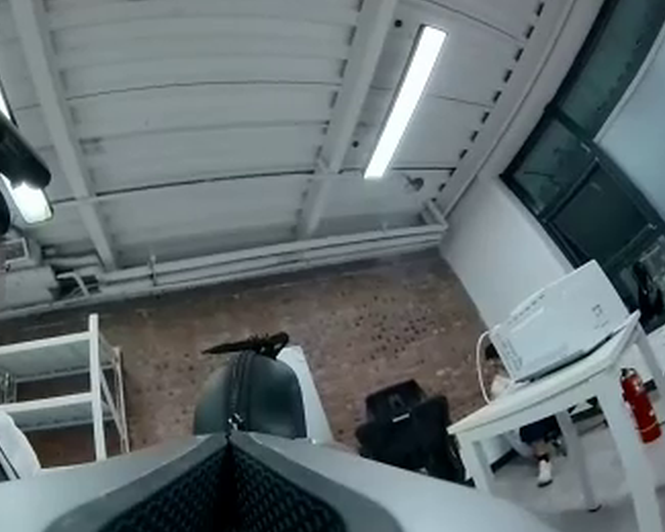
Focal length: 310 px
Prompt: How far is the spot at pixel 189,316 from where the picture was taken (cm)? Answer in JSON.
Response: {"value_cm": 252.4}

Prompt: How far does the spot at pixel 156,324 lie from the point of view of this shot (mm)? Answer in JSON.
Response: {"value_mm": 2366}

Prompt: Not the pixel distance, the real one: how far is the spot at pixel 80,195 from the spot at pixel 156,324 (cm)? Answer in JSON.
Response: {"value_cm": 128.3}

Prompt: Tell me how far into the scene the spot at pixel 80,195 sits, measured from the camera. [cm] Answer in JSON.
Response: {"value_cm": 170.7}

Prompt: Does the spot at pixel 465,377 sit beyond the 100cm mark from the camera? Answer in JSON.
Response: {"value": true}

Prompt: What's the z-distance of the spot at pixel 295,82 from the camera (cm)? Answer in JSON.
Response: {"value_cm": 204.1}

